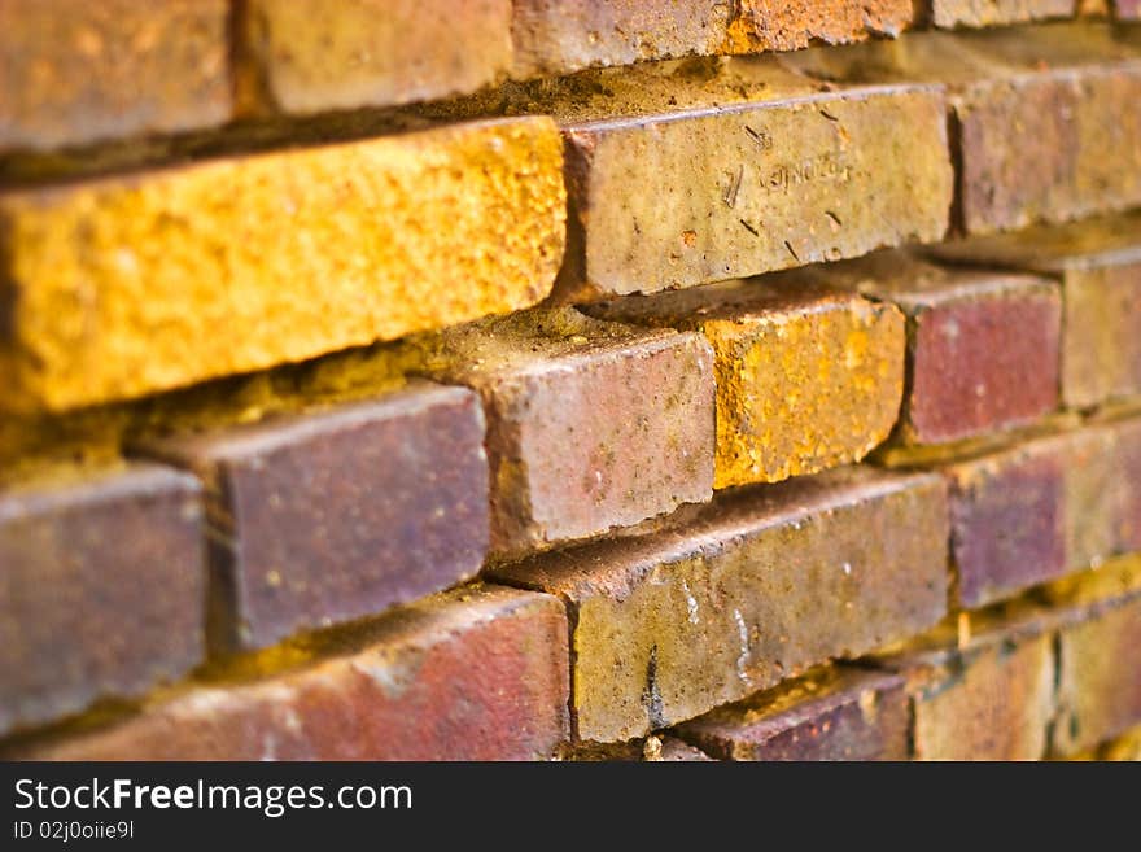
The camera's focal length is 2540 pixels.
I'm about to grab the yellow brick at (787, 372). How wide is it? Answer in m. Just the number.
0.108
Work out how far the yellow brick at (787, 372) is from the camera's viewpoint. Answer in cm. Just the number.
88.9
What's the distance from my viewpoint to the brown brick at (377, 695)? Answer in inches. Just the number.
30.7
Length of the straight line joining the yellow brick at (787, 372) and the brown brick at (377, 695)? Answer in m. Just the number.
0.201
